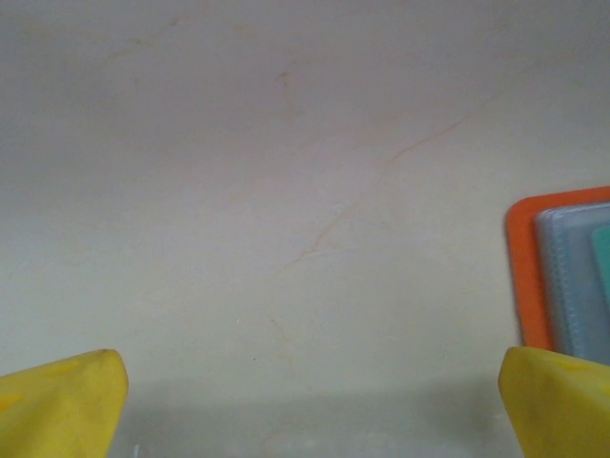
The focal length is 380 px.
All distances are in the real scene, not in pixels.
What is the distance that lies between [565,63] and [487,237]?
0.059m

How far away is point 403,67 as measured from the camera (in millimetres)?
119

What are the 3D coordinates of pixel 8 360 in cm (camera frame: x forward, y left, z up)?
(12.5, 10.0, -4.4)

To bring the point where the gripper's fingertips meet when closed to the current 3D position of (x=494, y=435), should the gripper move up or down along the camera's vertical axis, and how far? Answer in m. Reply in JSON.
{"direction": "down", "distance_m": 0.028}

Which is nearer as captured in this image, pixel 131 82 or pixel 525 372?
pixel 525 372

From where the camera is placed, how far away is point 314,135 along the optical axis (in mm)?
120

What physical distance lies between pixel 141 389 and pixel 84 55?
0.373 ft

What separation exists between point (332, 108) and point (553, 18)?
0.243 feet

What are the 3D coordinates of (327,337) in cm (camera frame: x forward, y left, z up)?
(11.7, -0.7, -3.4)

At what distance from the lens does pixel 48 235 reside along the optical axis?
4.93 inches

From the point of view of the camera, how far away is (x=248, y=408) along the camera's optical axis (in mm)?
118

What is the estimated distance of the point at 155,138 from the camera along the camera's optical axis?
12.4 centimetres

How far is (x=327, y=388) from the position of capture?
4.59 inches

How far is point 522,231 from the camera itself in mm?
114

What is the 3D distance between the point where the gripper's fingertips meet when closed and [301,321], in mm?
25

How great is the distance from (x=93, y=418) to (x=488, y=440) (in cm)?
10.9

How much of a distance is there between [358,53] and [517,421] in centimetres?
11.1

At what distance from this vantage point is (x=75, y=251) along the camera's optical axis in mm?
124

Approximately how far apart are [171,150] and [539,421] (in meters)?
0.123

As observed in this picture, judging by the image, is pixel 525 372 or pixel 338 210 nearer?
pixel 525 372

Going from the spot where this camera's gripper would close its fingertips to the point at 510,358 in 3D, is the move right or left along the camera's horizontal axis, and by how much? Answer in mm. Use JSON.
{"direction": "right", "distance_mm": 47}

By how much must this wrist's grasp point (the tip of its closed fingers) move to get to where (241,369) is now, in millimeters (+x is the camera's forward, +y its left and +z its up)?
(25, 22, -10)

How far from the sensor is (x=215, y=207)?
0.398 feet

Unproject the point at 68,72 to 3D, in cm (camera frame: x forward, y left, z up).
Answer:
(12.7, 8.1, 5.3)
